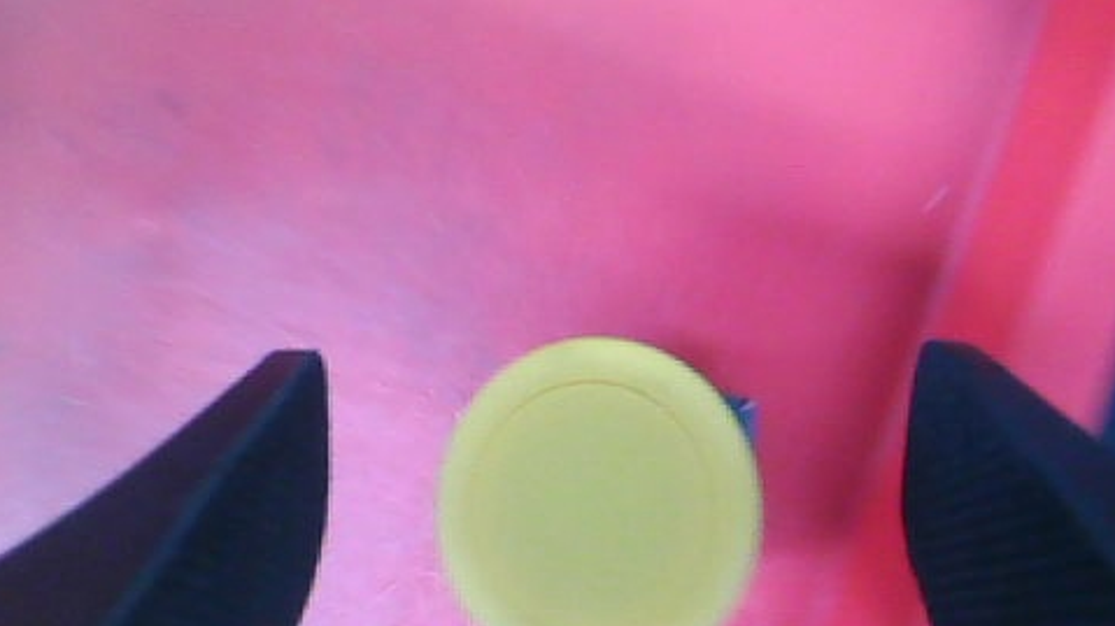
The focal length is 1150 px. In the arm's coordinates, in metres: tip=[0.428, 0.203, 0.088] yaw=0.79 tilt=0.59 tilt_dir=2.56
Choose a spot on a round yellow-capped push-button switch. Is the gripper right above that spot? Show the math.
Round yellow-capped push-button switch: at (601, 513)
Going straight down, the gripper lands at: (636, 424)
Offset right in the picture ≈ -0.004 m
Offset up in the picture ≈ -0.011 m
Picture right, in the arm's axes = (cos(yaw), sin(yaw)) = (cos(0.79), sin(0.79)) = (0.704, 0.710)
Picture up, in the arm's axes = (-sin(yaw), cos(yaw)) = (-0.710, 0.704)
Move = offset right * picture right + offset up * picture up = -0.004 * (0.704, 0.710) + (-0.011) * (-0.710, 0.704) = (0.005, -0.011) m
New position = tip + move = (0.428, 0.203) + (0.005, -0.011) = (0.433, 0.192) m
Distance to move = sqrt(0.005^2 + (-0.011)^2) = 0.012 m
Lined up (within 0.02 m)? 0.012 < 0.02, so yes
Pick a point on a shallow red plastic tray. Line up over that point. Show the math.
Shallow red plastic tray: at (420, 5)
Going straight down, the gripper lands at: (636, 424)
Offset right in the picture ≈ -0.053 m
Offset up in the picture ≈ 0.082 m
Picture right, in the arm's axes = (cos(yaw), sin(yaw)) = (cos(0.79), sin(0.79)) = (0.704, 0.710)
Picture up, in the arm's axes = (-sin(yaw), cos(yaw)) = (-0.710, 0.704)
Move = offset right * picture right + offset up * picture up = -0.053 * (0.704, 0.710) + 0.082 * (-0.710, 0.704) = (-0.096, 0.020) m
New position = tip + move = (0.428, 0.203) + (-0.096, 0.020) = (0.332, 0.223) m
Distance to move = sqrt((-0.096)^2 + 0.020^2) = 0.098 m
Already lined up (within 0.02 m)? 0.098 >= 0.02, so no
